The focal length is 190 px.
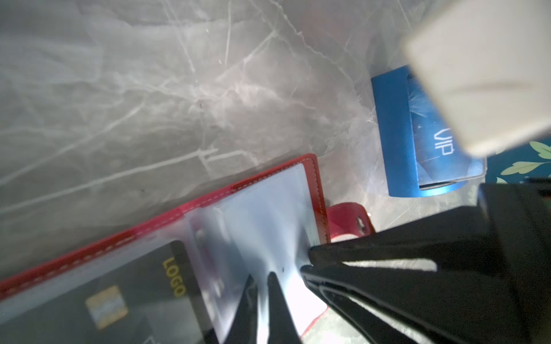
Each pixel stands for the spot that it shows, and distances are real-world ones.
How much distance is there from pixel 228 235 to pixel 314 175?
0.213ft

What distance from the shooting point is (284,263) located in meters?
0.110

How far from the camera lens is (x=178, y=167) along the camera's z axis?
0.270 feet

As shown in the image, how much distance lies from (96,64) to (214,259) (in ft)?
0.273

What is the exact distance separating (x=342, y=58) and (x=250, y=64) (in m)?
0.080

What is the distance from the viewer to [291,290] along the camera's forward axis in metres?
0.114

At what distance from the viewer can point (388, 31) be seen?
0.579 ft

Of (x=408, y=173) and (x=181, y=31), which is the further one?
(x=408, y=173)

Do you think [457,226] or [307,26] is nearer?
[457,226]

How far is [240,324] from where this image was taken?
0.213 ft

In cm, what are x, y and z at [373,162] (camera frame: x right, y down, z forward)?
(9.0, -0.8, 16.7)

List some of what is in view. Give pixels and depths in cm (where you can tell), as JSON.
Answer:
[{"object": "blue tray", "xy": [393, 133], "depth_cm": 16.3}, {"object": "dark credit card", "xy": [135, 291], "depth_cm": 6.9}, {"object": "clear sleeve", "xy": [267, 225]}, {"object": "blue VIP credit card", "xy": [441, 143], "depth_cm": 15.6}]

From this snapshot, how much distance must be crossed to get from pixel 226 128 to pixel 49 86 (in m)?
0.059

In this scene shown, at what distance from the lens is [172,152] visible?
8.1 cm

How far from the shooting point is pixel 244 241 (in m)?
0.095

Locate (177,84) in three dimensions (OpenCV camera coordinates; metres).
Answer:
(-0.039, -0.034, 0.081)

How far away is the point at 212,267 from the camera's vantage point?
86mm

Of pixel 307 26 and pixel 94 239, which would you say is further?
pixel 307 26
